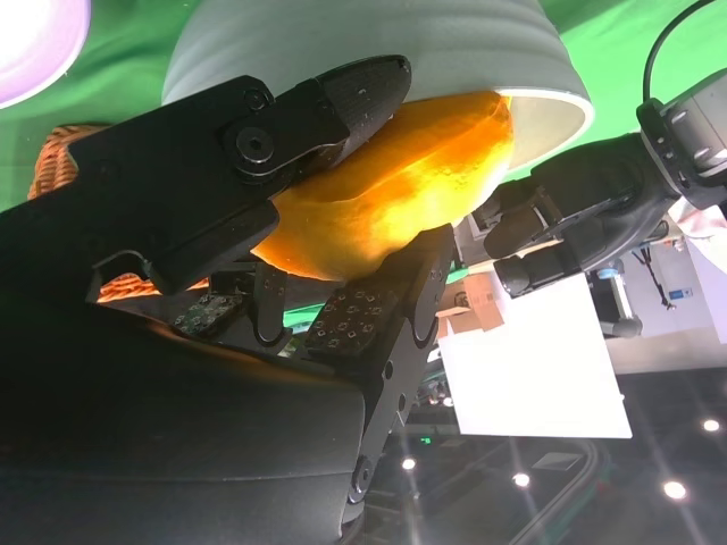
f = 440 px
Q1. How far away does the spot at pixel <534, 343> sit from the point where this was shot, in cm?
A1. About 236.7 centimeters.

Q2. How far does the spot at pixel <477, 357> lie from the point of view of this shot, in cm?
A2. Approximately 269.1 centimeters.

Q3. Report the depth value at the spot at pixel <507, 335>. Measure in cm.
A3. About 249.3 centimeters from the camera.

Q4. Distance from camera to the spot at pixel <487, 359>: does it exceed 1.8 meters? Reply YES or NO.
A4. YES

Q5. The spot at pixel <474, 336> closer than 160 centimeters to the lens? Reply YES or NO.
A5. NO

